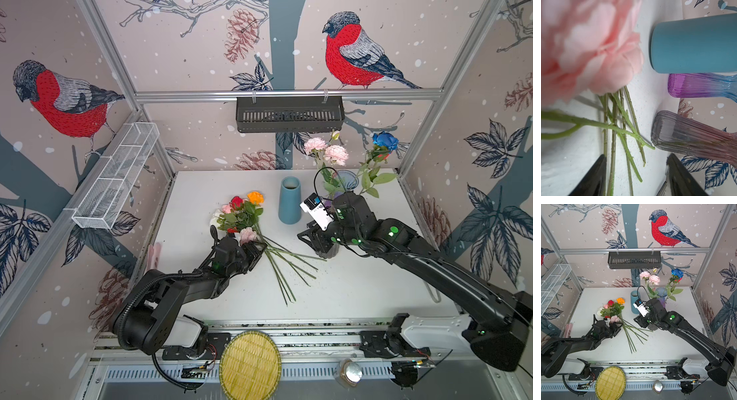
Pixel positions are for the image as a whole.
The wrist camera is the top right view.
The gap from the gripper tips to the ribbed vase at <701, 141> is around 9.1 inches.
